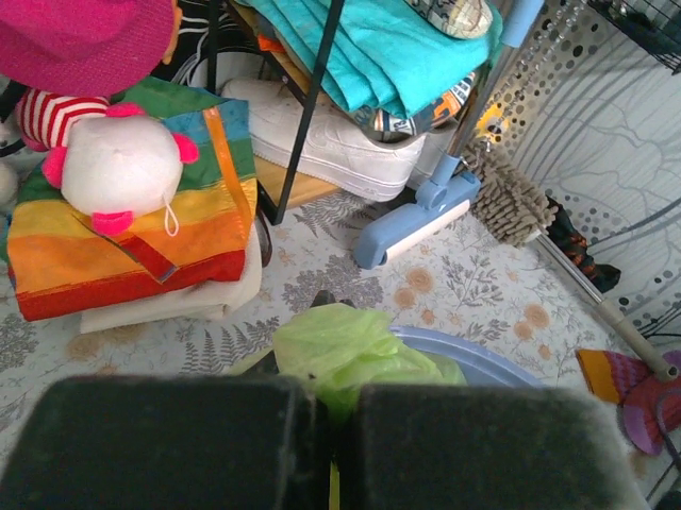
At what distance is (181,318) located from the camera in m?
0.457

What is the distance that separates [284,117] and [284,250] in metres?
0.172

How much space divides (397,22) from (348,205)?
273mm

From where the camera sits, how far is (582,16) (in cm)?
61.1

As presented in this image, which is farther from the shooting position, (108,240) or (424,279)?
(424,279)

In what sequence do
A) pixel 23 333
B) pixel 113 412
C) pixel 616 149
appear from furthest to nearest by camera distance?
pixel 616 149 > pixel 23 333 > pixel 113 412

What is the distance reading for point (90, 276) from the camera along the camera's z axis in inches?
15.73

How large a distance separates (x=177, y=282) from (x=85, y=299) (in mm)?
85

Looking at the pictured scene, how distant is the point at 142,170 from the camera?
420 millimetres

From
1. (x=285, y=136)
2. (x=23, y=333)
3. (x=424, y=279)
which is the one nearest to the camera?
(x=23, y=333)

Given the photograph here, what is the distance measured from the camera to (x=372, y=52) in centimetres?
36.6

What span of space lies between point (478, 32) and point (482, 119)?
35.1 centimetres

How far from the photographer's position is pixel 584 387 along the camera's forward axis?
0.555 metres

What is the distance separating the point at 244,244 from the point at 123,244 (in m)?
0.123

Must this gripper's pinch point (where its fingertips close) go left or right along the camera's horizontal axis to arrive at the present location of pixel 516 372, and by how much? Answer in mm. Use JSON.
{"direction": "right", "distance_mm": 89}

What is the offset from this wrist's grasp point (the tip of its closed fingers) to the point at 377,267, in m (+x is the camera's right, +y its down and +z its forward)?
(0.052, -0.007, 0.420)

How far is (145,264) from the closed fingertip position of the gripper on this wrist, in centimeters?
33.7

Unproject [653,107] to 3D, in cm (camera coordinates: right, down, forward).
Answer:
(44.3, -21.7, 57.7)

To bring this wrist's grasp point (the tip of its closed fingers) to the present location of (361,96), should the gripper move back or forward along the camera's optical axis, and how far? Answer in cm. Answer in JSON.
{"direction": "forward", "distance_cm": 22.2}

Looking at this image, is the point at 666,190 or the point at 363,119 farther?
the point at 666,190

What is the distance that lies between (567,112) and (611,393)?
444 mm

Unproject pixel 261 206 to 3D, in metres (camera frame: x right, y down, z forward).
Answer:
(-0.106, -0.073, 0.556)

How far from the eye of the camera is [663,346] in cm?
67.1

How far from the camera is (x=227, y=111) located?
1.702 feet

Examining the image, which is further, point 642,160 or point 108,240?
point 642,160

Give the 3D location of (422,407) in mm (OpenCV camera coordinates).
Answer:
(7, 12, 33)

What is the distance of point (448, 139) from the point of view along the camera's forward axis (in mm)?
538
